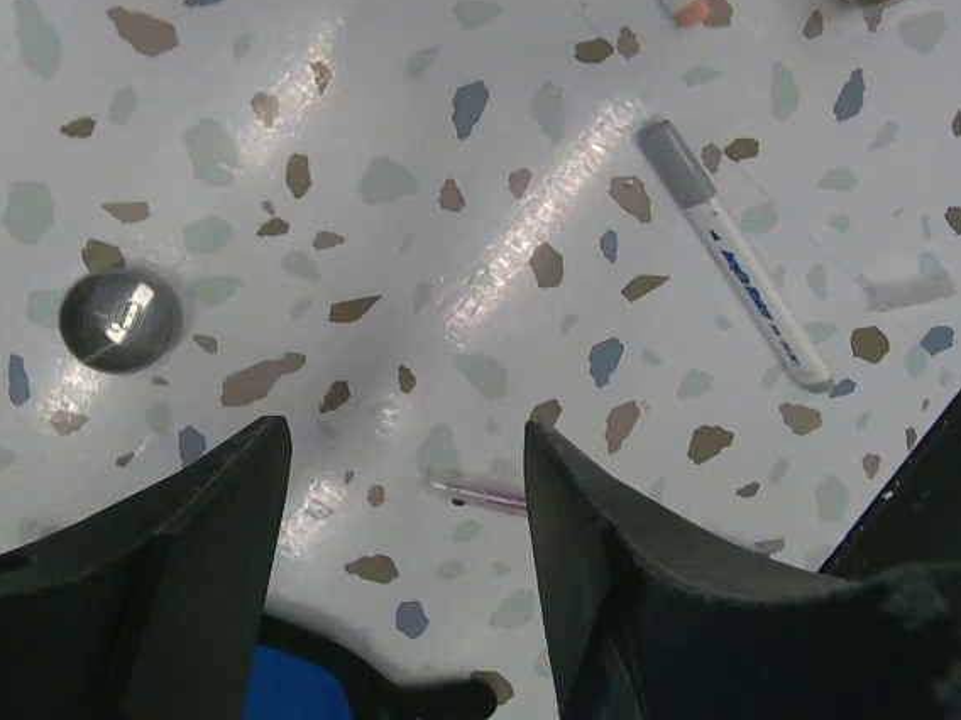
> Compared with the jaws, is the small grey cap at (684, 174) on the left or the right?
Right
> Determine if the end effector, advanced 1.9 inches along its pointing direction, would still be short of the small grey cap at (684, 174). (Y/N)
Y
